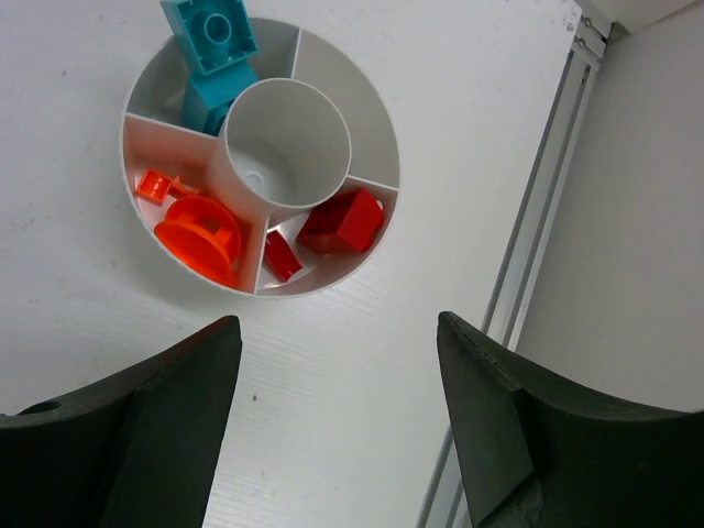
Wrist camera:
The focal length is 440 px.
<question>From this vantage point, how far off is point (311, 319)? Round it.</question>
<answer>0.33 meters.</answer>
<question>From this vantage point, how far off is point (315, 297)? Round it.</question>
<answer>0.33 meters.</answer>
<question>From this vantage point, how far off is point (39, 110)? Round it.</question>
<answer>0.26 meters.</answer>
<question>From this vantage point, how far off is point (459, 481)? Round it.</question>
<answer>0.41 meters.</answer>
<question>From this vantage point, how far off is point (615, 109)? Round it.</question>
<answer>0.48 meters.</answer>
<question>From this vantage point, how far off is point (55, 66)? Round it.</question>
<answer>0.27 meters.</answer>
